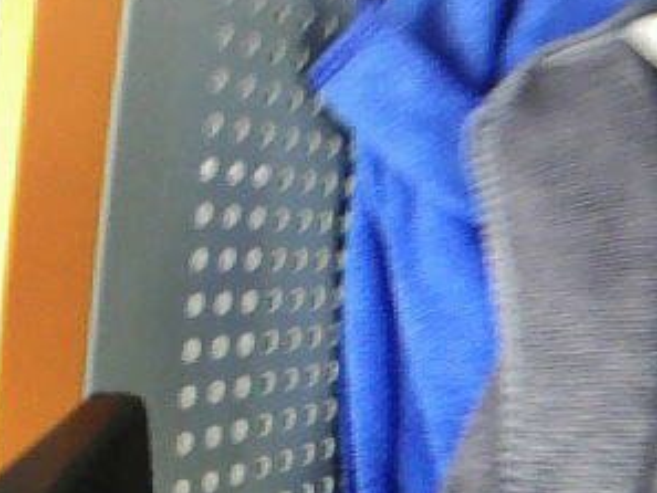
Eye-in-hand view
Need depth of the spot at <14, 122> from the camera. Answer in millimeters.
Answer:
around 202mm
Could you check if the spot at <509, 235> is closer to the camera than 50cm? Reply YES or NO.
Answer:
YES
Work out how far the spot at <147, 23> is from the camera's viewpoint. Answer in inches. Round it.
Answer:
around 9in
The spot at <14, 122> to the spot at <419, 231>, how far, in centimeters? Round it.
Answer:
around 11cm
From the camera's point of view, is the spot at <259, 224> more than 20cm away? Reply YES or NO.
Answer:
YES
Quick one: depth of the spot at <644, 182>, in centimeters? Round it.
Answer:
around 24cm
